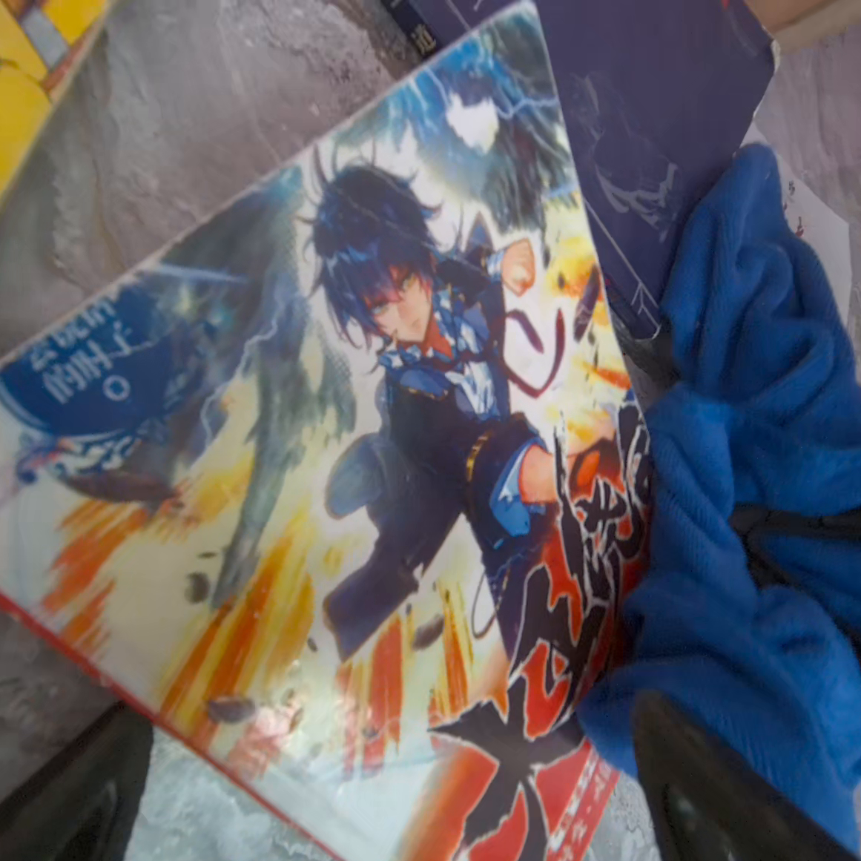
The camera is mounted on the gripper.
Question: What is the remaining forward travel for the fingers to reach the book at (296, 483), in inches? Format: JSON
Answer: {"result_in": 0.9}

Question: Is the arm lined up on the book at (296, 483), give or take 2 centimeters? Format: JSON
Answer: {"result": false}

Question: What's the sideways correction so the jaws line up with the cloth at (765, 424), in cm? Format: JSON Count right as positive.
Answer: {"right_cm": 12.6}

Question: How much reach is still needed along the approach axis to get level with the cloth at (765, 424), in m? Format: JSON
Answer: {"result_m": 0.090}

